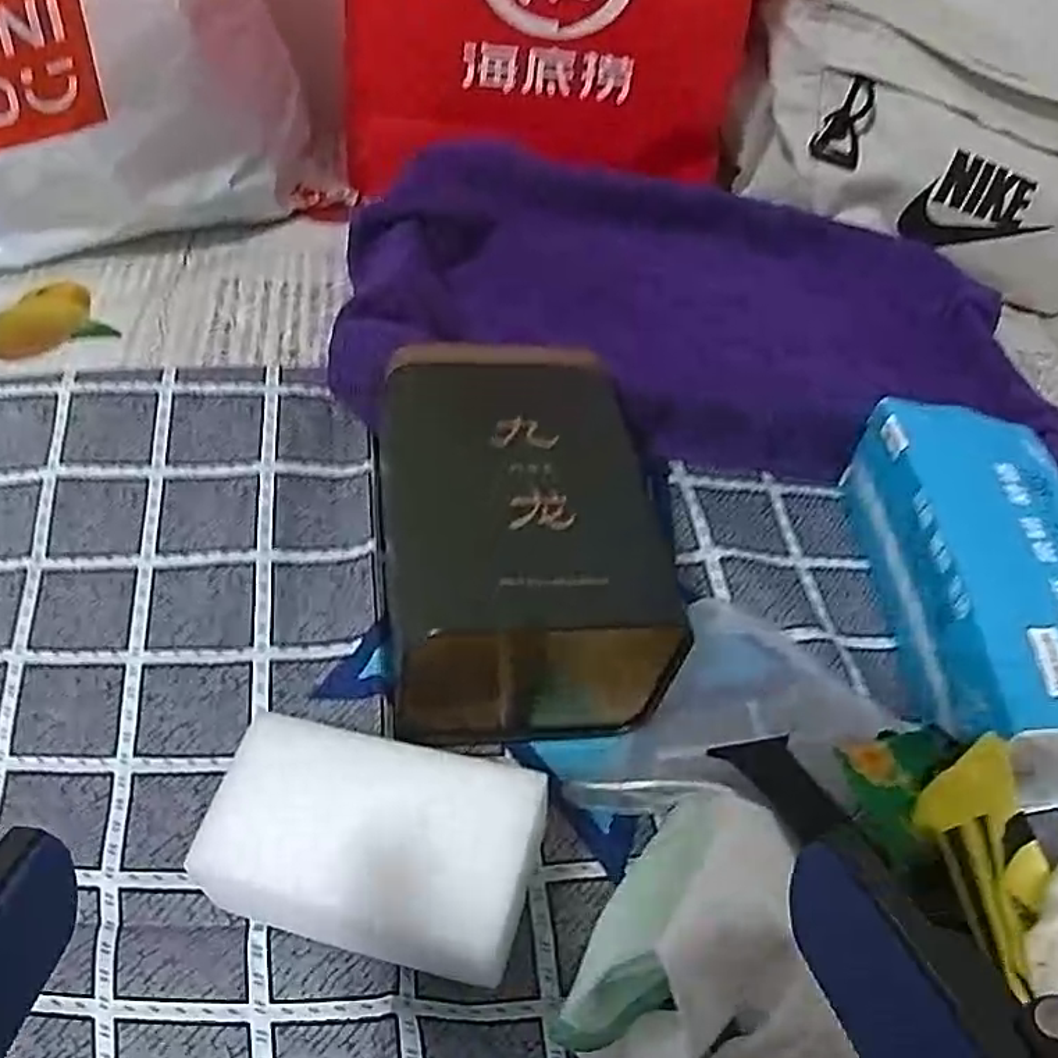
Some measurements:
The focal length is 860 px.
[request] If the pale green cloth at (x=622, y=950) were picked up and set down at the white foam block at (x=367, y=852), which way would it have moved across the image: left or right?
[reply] left
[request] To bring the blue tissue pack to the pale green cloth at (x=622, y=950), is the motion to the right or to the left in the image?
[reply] left
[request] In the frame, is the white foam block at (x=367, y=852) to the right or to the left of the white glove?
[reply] left
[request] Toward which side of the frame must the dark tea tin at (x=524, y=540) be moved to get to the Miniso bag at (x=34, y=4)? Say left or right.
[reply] left
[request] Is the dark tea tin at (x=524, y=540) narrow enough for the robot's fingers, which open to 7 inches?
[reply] yes
